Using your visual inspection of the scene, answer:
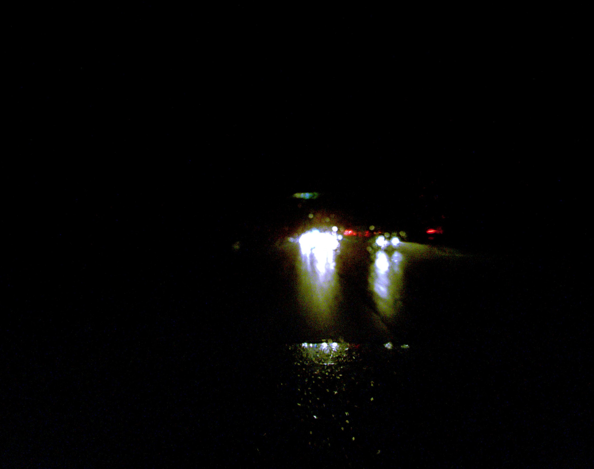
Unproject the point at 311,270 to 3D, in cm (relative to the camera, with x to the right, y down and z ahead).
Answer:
(63, 156, 961)

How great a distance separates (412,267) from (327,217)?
842cm

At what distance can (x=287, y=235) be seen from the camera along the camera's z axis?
190ft

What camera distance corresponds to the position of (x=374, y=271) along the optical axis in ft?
29.1

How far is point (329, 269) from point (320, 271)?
50 centimetres

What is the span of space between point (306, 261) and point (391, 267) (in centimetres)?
503

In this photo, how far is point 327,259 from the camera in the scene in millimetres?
13130

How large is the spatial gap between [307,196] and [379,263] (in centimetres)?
1124

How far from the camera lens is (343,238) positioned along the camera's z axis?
5741cm

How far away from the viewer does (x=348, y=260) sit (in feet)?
40.4

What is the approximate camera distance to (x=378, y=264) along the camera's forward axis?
431 inches

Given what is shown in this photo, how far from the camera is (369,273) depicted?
8.52 metres

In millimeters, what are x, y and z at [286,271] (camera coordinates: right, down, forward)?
(-537, 1570, 9347)

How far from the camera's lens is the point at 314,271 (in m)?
9.41

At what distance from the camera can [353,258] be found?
1348 centimetres

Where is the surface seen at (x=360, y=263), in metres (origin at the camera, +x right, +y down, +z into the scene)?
(3.36, 1.43, 11.32)
